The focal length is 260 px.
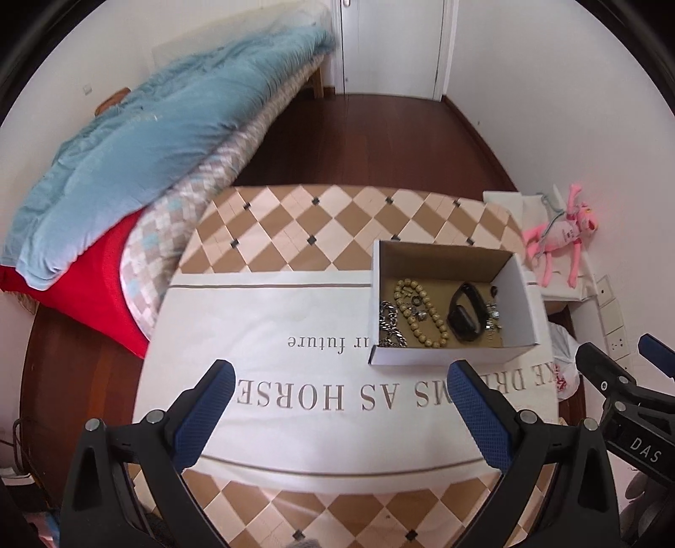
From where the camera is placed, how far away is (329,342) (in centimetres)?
29.2

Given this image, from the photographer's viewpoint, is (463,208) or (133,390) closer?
(463,208)

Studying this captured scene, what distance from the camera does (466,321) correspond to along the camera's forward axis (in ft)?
0.878

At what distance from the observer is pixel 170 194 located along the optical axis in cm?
40.9

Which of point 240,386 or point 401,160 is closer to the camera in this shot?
point 240,386

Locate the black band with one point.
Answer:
(465,312)

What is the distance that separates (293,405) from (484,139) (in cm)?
170.7

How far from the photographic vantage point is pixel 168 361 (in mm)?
279

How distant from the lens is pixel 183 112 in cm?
37.5

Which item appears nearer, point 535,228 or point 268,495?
point 268,495

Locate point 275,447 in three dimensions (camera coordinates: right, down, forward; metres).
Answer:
(-0.068, 0.172, 0.232)

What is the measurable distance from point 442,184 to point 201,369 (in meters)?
1.231

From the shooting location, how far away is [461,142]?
134.8cm

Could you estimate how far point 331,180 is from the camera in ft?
3.702

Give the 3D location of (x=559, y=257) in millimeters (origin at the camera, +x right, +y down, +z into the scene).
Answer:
(744, -98, 637)

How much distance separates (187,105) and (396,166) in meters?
1.028

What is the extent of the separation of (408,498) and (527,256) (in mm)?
392

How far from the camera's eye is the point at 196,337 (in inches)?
11.68
